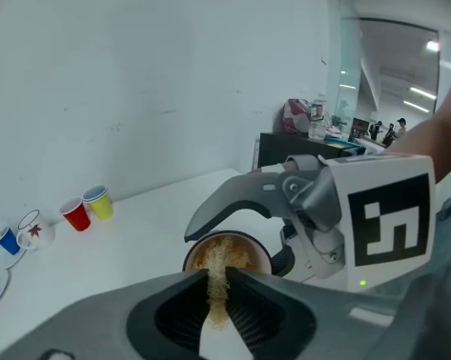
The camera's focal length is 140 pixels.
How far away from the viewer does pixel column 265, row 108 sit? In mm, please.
Pixel column 265, row 108 sits about 654 millimetres away.

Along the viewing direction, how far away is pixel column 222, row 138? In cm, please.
It's about 58.3 centimetres away.

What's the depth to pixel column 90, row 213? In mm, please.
340 millimetres from the camera.

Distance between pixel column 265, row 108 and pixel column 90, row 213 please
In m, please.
approx 0.819 metres

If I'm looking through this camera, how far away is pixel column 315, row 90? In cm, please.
84.2 centimetres from the camera.

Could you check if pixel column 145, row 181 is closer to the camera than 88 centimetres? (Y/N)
Y

